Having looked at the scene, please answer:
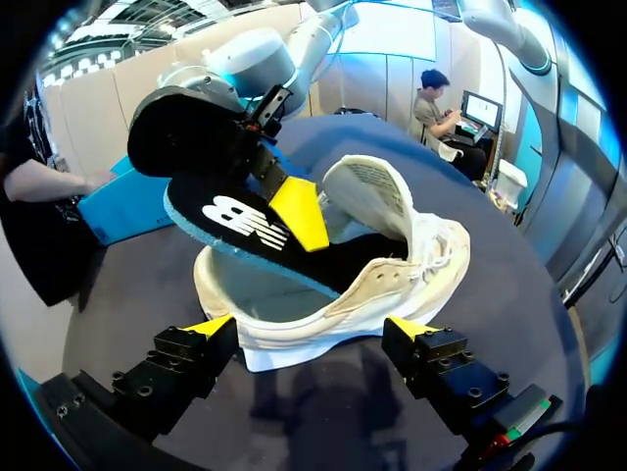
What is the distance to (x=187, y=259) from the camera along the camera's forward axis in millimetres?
279

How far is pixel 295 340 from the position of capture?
12.5 centimetres

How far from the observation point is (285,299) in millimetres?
188

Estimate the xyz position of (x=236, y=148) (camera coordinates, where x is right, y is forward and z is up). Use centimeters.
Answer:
(-5.1, 12.5, 6.3)

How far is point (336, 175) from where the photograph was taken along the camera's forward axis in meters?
0.130

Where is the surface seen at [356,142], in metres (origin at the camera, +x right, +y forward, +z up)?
(0.130, 0.546, 0.284)

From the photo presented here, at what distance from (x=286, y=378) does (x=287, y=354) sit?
0.027 meters

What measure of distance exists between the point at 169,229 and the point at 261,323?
336 mm

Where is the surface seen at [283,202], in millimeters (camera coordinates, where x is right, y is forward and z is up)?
(-15, 111, 21)

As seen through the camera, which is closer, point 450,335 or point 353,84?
point 450,335

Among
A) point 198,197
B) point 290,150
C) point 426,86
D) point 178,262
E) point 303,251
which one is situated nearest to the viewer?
point 198,197

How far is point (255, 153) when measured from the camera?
0.421 ft

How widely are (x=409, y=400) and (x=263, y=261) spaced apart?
183 mm

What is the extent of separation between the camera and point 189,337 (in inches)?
2.68

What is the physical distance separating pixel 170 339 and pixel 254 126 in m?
0.137

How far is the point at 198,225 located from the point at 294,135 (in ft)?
2.126

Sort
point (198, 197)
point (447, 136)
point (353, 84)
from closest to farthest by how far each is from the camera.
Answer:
point (198, 197)
point (447, 136)
point (353, 84)

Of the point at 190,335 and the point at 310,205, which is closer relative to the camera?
the point at 190,335

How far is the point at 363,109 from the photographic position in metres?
1.810

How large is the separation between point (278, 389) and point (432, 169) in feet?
1.709

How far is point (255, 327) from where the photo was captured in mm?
120

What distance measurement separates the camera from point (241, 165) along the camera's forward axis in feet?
0.432

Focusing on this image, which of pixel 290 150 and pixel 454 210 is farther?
pixel 290 150
